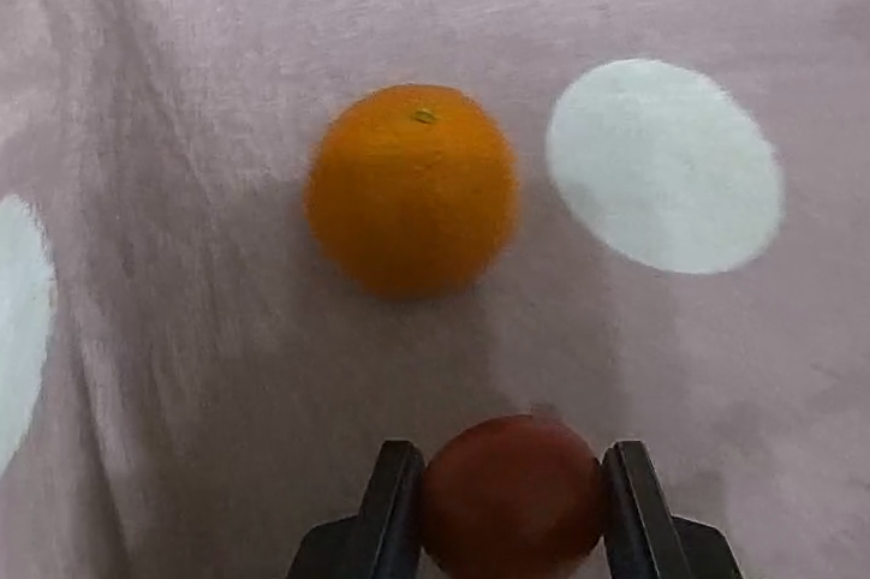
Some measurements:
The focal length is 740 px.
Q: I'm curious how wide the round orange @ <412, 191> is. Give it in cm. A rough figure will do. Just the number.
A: 5
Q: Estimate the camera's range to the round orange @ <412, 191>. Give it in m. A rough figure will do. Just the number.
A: 0.14
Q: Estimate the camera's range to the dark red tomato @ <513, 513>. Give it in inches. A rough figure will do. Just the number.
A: 4
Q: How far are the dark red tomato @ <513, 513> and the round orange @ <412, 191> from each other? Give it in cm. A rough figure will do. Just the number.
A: 7
